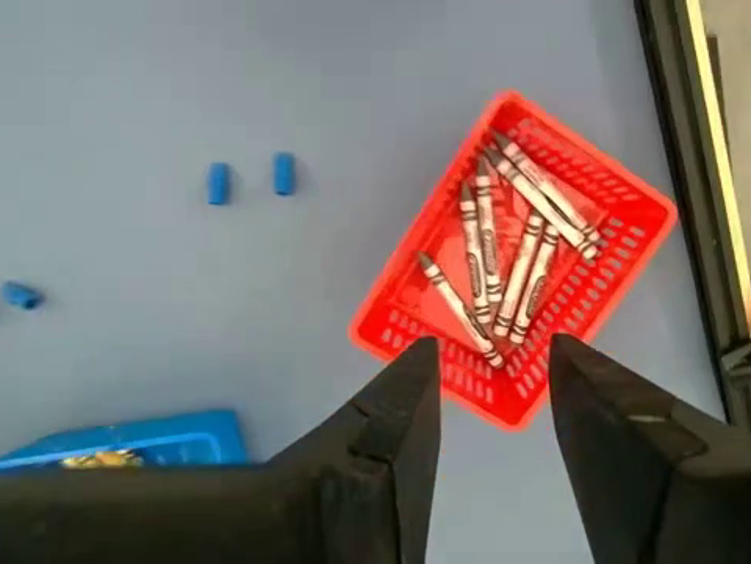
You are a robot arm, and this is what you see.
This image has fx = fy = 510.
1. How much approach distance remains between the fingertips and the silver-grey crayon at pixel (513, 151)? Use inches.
8
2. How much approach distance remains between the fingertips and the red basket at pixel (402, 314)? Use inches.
8
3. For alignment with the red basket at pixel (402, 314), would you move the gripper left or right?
left
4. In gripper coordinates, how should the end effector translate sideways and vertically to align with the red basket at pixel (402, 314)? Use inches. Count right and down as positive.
(-1, 3)
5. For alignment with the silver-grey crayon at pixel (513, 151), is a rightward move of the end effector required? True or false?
true
